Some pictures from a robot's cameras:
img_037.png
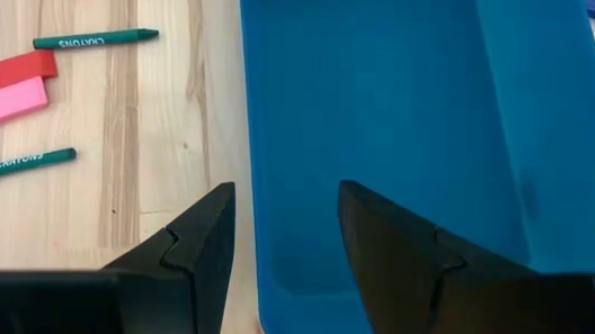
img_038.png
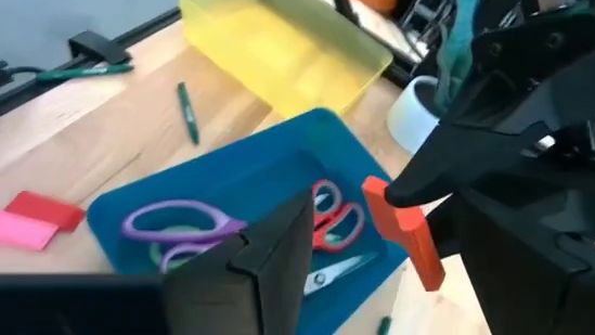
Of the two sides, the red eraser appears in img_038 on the right.
